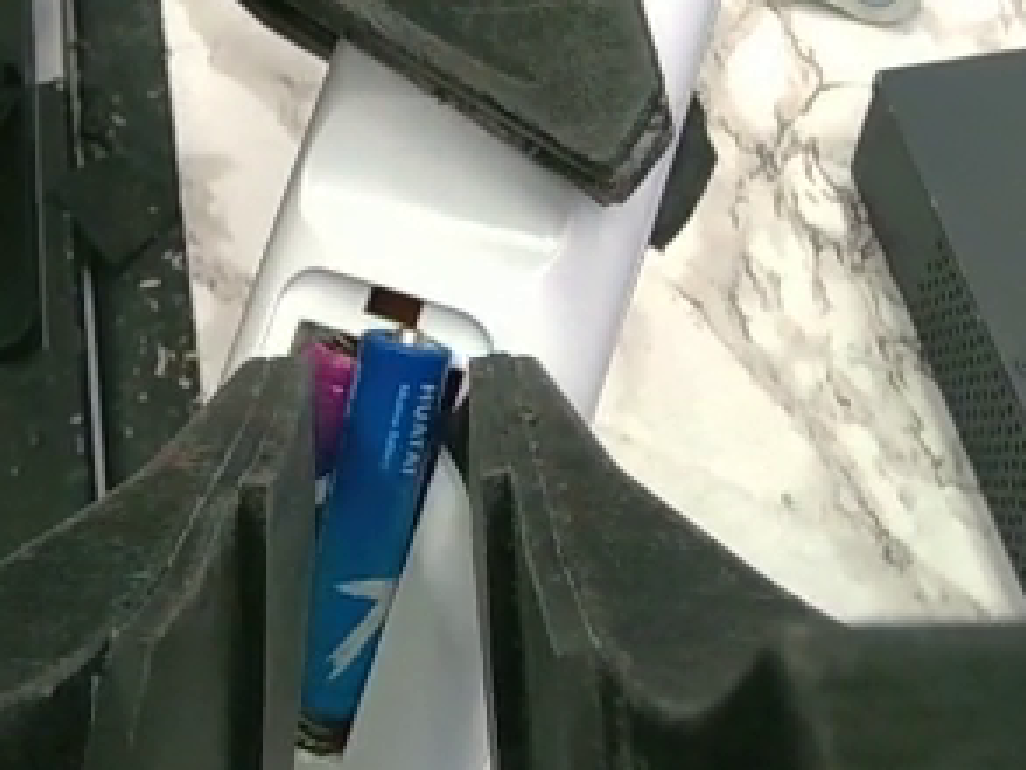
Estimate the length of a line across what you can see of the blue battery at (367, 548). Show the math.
Actual size ~ 4.6 cm
Edge pixels: (326, 746), (413, 331)
Size in the image = sqrt((413 - 326)**2 + (746 - 331)**2) = 424 px
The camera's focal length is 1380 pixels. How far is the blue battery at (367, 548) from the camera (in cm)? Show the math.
Distance = focal length * actual size / size in the image = 1380 * 4.6 / 424 = 15.0 cm
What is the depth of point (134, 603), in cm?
8.2
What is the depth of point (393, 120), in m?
0.163
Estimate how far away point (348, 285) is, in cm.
15.9
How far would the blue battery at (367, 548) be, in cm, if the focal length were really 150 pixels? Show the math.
Distance = focal length * actual size / size in the image = 150 * 4.6 / 424 = 1.6 cm
